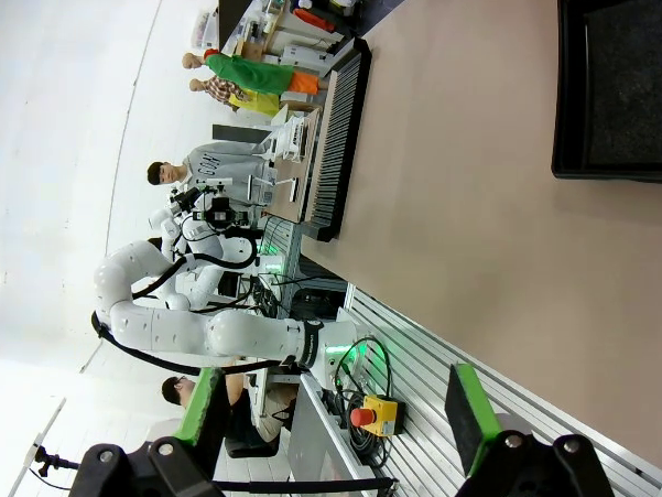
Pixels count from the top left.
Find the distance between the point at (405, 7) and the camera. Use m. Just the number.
0.692
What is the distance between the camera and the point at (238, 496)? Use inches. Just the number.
109.0
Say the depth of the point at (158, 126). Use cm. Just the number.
474.7
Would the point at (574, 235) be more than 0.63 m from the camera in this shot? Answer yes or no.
no
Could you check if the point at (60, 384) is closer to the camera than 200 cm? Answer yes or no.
no
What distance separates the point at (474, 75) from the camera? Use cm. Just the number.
46.7
